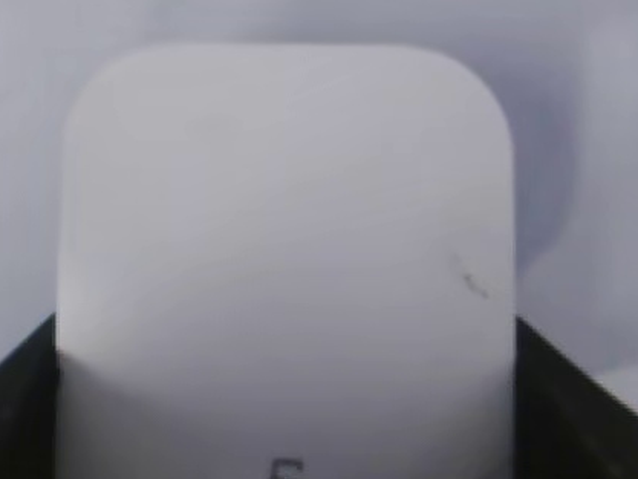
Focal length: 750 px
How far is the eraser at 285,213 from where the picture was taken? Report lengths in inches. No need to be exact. 4 inches
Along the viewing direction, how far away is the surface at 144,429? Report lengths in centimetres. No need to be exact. 10 centimetres
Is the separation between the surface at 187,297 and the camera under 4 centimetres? no
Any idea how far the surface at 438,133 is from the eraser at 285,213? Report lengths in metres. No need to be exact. 0.02 metres
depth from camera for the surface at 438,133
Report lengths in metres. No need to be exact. 0.10 metres
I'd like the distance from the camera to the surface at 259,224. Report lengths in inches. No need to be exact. 4 inches
